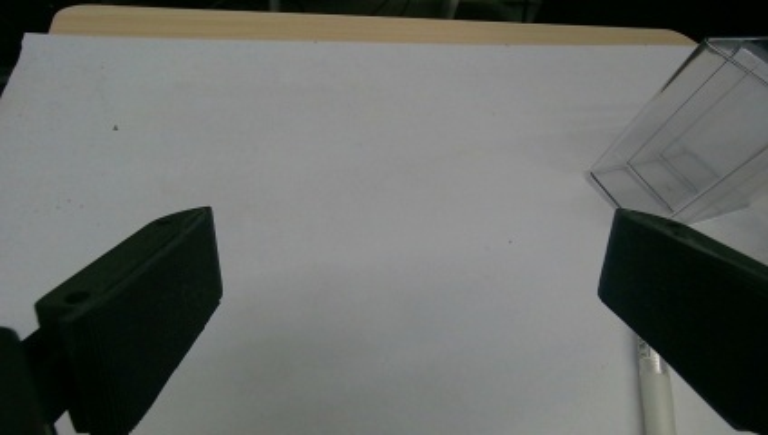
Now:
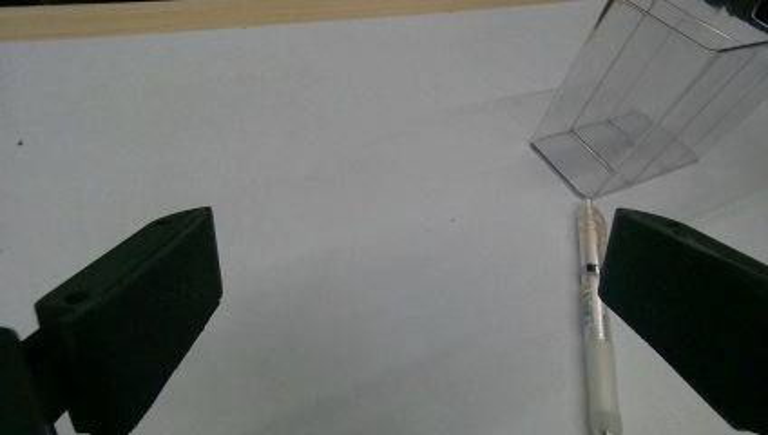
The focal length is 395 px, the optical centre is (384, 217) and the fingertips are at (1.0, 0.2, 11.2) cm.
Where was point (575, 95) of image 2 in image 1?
[639, 133]
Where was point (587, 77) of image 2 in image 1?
[656, 116]
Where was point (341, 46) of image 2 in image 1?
[406, 67]
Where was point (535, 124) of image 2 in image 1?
[594, 157]
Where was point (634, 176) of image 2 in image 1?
[690, 215]
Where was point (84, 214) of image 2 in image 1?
[169, 199]
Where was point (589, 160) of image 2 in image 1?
[646, 195]
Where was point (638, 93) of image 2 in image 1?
[694, 137]
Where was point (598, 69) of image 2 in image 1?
[667, 111]
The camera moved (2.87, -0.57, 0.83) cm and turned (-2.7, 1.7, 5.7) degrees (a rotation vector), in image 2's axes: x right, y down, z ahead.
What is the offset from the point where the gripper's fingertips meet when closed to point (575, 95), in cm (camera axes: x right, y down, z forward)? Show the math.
Same point in image 1: (639, 133)
Lens distortion: small
With the camera's turn undone = (639, 133) rotated by (2.7, -1.7, -5.7) degrees = (615, 91)
Parallax in x = 615 − 575 = 40 px
Pixels from centre = 615 − 384 = 231 px
Depth = (focal length × move right − pixels from centre × move ahead) ÷ parallax = (395 × 2.87 − 231 × 0.83) ÷ 40 = (1133.65 − 191.73) ÷ 40 = 941.92 ÷ 40 = 23.5 cm
Right of the camera = (x − centre x) × depth ÷ focal length = (575 − 384) × 23.5 ÷ 395 = 11.4 cm
Down from the camera = (y − centre y) × depth ÷ focal length = (95 − 217) × 23.5 ÷ 395 = -7.3 cm
From the fingertips = (right, down, depth) − fingertips = (11.4, -7.3, 23.5) − (1.0, 0.2, 11.2) = (10.4, -7.5, 12.3) cm
Between the fingers? no
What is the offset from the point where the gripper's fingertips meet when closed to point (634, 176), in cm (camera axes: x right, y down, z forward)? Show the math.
Same point in image 1: (690, 215)
Lens distortion: small
With the camera's turn undone = (690, 215) rotated by (2.7, -1.7, -5.7) degrees = (670, 167)
Parallax in x = 670 − 634 = 36 px
Pixels from centre = 670 − 384 = 286 px
Depth = (focal length × move right − pixels from centre × move ahead) ÷ parallax = (395 × 2.87 − 286 × 0.83) ÷ 36 = (1133.65 − 237.38) ÷ 36 = 896.27 ÷ 36 = 24.9 cm
Right of the camera ≈ 16.0 cm
Down from the camera ≈ -2.6 cm
From the fingertips = (right, down, depth) − fingertips = (16.0, -2.6, 24.9) − (1.0, 0.2, 11.2) = (15.0, -2.8, 13.7) cm
Between the fingers? no
